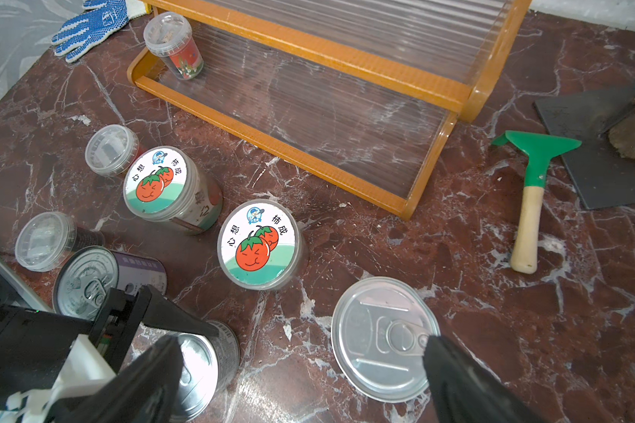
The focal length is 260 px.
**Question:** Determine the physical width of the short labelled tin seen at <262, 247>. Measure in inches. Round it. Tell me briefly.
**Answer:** Just about 3 inches.

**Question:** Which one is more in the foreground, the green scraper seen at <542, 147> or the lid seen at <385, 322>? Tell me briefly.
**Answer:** The lid, it seems.

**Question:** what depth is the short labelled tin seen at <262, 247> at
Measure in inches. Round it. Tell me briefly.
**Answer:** The short labelled tin seen at <262, 247> sits about 10 inches away.

